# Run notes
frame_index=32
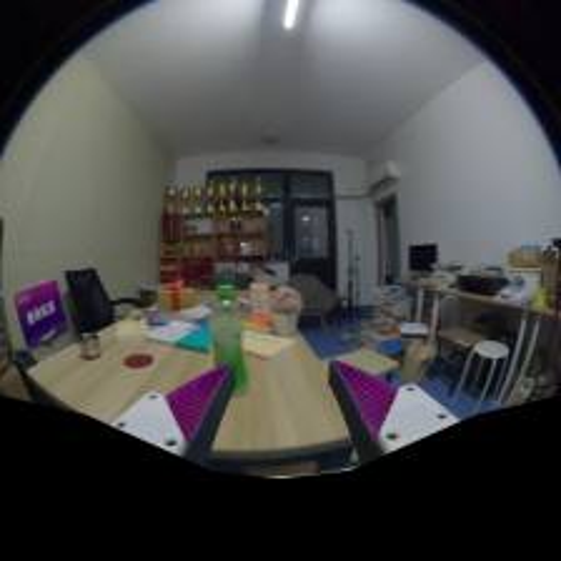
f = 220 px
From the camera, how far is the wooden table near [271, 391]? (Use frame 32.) The wooden table near [271, 391] sits about 0.38 m away.
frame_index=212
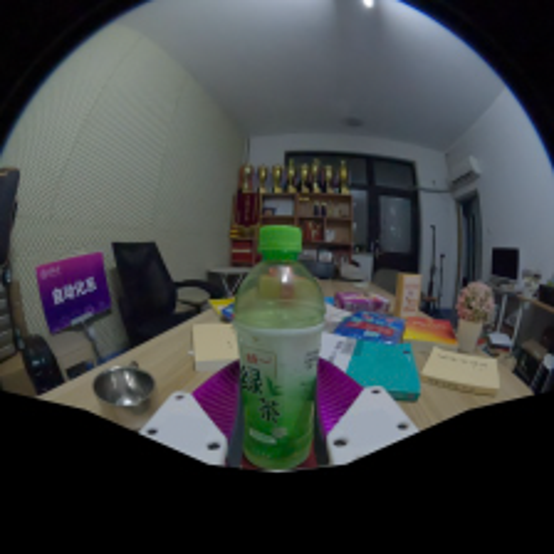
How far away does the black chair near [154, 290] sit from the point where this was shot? The camera is 1.32 m from the black chair near [154, 290].
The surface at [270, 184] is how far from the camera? It's about 3.22 m away.
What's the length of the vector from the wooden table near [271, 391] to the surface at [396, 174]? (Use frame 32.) About 3.50 m apart.
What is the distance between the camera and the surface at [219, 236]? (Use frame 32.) 3.45 m or so.
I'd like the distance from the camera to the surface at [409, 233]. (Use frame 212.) Approximately 3.12 m.
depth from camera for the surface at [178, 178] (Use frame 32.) 3.41 m from the camera.
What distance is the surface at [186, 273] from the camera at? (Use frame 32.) Roughly 3.23 m from the viewpoint.
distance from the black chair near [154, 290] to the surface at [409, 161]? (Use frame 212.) It comes to 4.15 m.
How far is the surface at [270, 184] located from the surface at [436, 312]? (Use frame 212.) Approximately 3.50 m.
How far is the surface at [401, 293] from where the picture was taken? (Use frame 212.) Roughly 0.61 m.
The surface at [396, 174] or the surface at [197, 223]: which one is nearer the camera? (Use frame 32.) The surface at [396, 174].
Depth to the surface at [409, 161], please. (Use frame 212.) About 2.91 m from the camera.
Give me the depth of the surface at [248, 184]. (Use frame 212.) Around 3.25 m.
